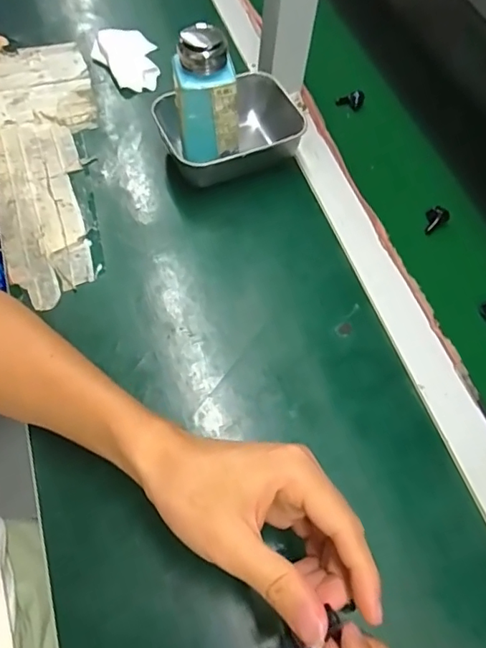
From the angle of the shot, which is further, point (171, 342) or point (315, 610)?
point (171, 342)

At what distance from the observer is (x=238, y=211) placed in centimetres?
50.2

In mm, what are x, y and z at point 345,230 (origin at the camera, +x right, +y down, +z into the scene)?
(101, -92, 503)

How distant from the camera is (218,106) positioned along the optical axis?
1.466 ft

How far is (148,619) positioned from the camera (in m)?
0.336

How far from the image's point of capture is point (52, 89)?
0.574m

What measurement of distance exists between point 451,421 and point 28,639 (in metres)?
0.409

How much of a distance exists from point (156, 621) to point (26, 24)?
671 mm

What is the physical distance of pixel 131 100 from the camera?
22.52 inches

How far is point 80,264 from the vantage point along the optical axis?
0.457m

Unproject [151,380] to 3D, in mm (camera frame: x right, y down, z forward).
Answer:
(-73, 45, 407)

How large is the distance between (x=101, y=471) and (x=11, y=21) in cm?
58.0

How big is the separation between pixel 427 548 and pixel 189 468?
19.0 centimetres

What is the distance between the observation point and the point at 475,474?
385mm

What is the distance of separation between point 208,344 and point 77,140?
275 mm

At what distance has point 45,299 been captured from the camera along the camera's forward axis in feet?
1.452

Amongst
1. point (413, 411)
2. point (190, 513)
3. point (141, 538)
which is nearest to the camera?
point (190, 513)

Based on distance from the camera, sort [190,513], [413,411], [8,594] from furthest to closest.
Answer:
1. [8,594]
2. [413,411]
3. [190,513]

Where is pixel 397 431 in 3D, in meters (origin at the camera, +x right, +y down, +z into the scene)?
(0.119, 0.083, 0.392)

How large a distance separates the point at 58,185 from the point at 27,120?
104mm

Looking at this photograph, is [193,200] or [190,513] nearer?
[190,513]

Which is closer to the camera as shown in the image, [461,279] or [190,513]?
[190,513]

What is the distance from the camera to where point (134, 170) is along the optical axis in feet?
1.696
